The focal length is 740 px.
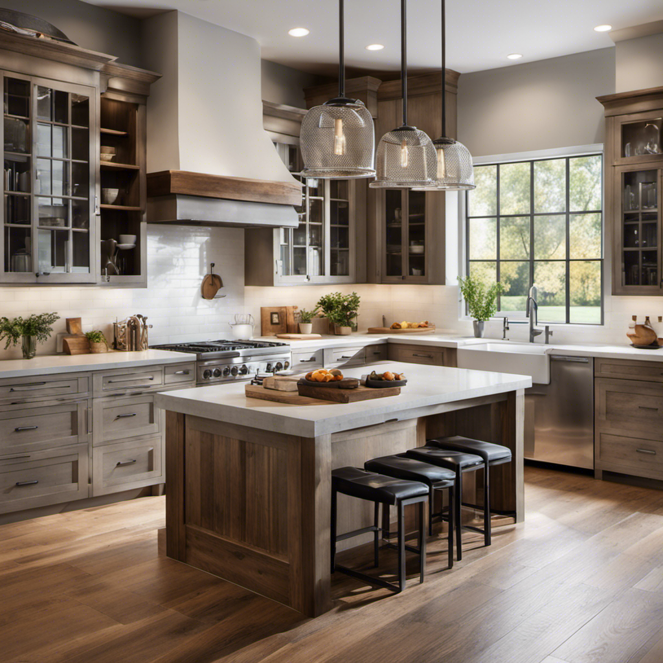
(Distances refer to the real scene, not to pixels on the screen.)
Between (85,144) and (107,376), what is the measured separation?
1.64m

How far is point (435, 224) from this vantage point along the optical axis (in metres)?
7.06

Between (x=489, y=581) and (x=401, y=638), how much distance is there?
2.59 feet

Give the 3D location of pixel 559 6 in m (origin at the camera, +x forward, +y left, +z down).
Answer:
(5.38, -1.65, -2.35)

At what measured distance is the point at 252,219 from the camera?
6000mm

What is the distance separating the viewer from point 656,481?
5.50m

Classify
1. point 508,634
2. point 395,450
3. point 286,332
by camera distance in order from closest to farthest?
point 508,634 → point 395,450 → point 286,332

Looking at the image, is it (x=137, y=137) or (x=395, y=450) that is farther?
(x=137, y=137)

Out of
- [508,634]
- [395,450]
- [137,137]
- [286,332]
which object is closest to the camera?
[508,634]

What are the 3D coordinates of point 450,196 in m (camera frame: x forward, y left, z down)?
(7.16, -1.14, -1.30)

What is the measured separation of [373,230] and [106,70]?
9.88ft

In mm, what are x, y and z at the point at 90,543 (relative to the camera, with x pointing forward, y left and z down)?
(4324, 1402, 1233)

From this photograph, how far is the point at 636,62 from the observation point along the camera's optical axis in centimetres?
598

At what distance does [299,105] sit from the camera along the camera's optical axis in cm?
721

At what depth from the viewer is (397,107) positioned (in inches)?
280

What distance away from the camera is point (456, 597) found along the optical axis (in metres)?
3.51

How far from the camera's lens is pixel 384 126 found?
23.6ft

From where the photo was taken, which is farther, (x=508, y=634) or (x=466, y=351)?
(x=466, y=351)

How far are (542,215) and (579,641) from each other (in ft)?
14.8

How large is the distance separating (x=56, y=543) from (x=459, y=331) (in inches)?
170

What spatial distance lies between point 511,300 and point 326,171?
14.6 feet

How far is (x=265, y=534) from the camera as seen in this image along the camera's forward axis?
3.56 metres

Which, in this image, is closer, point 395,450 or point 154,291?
point 395,450
